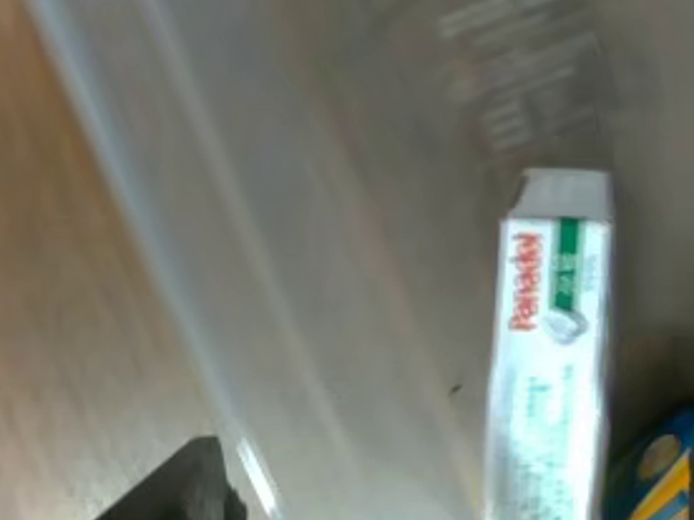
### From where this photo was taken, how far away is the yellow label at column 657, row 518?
19.3 cm

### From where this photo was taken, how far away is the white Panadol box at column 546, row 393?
18.2 cm

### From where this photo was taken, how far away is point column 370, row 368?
25.2 cm

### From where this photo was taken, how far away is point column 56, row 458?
28.6 cm

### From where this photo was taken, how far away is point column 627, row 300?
22.9 cm

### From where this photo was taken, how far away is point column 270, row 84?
23.3 cm

